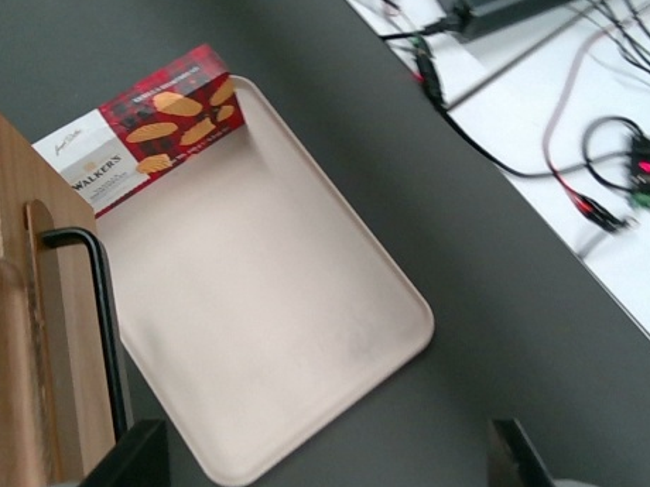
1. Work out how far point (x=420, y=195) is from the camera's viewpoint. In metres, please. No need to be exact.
Estimated at 0.60 m.
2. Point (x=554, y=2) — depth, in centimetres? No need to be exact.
Its depth is about 65 cm.
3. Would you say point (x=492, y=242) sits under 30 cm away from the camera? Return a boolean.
False
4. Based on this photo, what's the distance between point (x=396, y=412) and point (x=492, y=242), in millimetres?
207 mm
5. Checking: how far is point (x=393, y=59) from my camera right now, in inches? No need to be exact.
It's 25 in away.
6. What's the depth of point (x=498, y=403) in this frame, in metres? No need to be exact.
It's roughly 0.53 m from the lens.
